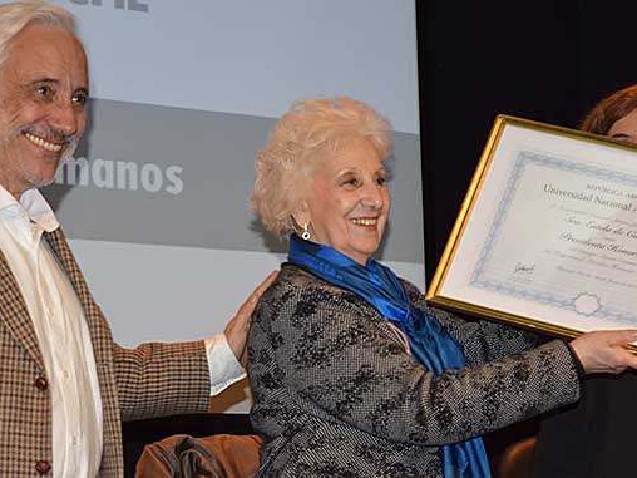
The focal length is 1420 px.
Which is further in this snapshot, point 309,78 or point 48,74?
point 309,78

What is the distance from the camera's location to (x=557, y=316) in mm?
2821

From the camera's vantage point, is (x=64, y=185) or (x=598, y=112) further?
(x=64, y=185)

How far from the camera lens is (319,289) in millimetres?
2718

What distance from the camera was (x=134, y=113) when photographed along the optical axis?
409 cm

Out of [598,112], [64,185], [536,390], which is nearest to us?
[536,390]

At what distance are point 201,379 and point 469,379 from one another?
64cm

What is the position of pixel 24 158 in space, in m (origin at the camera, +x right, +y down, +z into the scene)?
(-0.54, -0.15, 2.63)

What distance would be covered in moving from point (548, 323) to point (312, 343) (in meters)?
0.50

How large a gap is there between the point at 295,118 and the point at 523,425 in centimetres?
209

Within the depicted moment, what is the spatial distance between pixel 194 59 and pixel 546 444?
174 cm

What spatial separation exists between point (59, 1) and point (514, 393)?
6.65 ft

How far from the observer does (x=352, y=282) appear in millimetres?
2775

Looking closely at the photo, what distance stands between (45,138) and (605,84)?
3.28 metres

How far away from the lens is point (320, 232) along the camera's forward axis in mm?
2909

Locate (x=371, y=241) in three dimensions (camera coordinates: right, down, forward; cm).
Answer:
(11, 1, 289)

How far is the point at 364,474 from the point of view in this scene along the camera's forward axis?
261 centimetres

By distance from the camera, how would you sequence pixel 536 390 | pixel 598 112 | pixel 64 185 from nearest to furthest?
pixel 536 390 → pixel 598 112 → pixel 64 185

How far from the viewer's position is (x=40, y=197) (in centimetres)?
277

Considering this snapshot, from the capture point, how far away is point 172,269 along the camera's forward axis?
4.09 m

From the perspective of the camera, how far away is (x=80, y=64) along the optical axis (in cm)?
276

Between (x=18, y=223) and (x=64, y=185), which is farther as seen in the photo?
(x=64, y=185)

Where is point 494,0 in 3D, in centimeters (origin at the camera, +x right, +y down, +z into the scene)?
(67, -91, 537)
